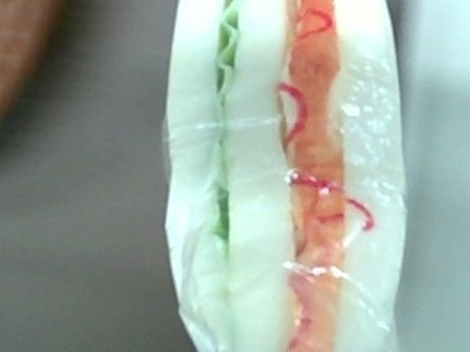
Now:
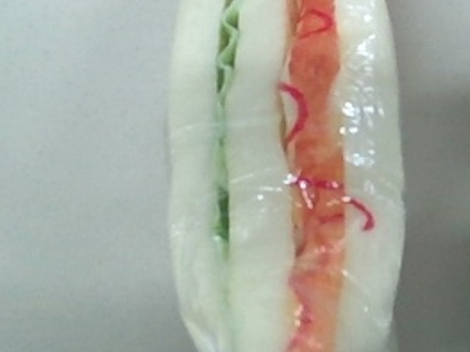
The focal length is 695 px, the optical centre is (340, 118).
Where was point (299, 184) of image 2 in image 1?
moved
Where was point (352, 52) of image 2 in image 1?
moved
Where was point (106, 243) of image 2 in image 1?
out of view
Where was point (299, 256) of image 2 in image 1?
moved
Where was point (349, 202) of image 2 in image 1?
moved
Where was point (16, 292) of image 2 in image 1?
out of view
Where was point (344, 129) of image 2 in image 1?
moved
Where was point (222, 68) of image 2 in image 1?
moved
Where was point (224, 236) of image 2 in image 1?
moved
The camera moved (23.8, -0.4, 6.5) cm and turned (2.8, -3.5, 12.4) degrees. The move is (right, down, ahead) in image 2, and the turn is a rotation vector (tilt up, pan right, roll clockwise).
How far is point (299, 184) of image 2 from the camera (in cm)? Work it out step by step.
Match in image 1: it moved, so can't triangulate
Depth by eye ≈ 13.1 cm
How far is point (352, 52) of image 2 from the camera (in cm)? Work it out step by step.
Match in image 1: it moved, so can't triangulate
Depth by eye ≈ 14.2 cm
